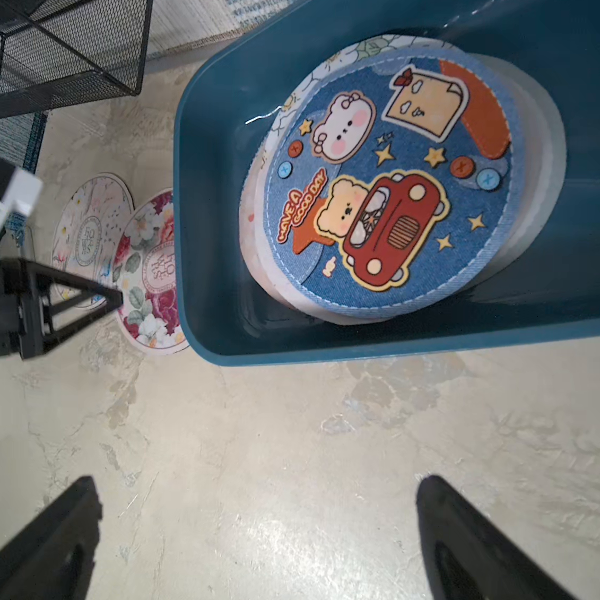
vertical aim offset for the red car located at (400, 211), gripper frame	3 centimetres up
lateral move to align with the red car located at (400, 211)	10 centimetres right
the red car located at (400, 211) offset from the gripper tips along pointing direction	18 centimetres
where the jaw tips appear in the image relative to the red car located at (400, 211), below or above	below
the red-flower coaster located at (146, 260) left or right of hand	left
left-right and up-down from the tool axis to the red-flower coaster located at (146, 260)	14 centimetres left, 7 centimetres down
